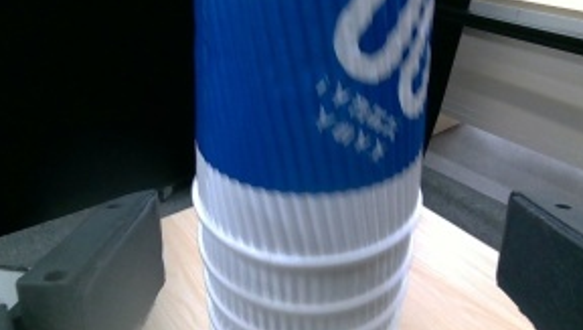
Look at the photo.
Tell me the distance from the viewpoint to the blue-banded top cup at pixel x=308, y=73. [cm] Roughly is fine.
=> 10 cm
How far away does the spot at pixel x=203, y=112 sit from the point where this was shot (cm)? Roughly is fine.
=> 12 cm
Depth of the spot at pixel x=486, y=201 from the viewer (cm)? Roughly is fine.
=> 180 cm
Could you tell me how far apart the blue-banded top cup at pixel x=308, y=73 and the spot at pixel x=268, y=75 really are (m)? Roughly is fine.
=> 0.01 m
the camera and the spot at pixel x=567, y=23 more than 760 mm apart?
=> yes
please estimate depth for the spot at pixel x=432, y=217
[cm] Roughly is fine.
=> 61 cm
